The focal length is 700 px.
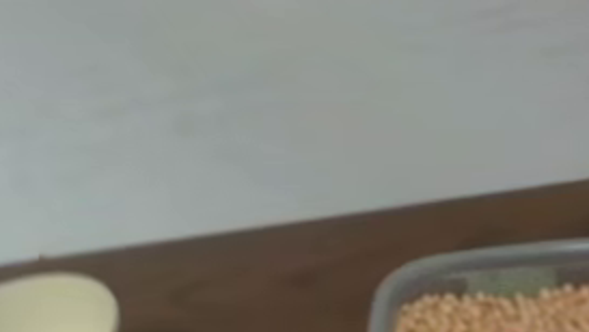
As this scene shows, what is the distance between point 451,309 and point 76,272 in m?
0.415

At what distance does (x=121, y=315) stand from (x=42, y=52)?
241 millimetres

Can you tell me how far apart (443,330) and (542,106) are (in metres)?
0.271

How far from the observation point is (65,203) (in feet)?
2.230

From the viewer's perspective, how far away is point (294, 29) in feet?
1.901

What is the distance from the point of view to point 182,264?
25.11 inches

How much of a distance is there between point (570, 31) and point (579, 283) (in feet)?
0.789

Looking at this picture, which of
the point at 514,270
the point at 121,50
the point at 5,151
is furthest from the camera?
the point at 5,151

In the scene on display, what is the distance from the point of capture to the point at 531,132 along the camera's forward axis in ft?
1.934

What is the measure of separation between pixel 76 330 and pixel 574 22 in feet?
1.396

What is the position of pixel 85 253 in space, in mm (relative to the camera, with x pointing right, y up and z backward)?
(-216, -90, -708)

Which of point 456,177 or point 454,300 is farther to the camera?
point 456,177

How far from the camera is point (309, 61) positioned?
0.589 metres

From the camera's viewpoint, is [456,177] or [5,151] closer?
[456,177]

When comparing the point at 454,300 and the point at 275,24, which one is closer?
the point at 454,300

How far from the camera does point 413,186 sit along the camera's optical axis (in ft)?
2.046

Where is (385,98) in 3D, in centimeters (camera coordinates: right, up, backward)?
(7.4, 5.5, -59.4)

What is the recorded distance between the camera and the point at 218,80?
60.6 cm

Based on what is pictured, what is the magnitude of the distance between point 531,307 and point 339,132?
26.5 cm

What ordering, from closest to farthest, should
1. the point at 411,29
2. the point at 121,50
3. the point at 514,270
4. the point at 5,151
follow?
the point at 514,270, the point at 411,29, the point at 121,50, the point at 5,151

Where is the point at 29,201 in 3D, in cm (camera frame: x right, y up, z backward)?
(-26.5, -3.5, -68.4)

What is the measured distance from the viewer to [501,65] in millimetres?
570

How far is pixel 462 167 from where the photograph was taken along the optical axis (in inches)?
24.01
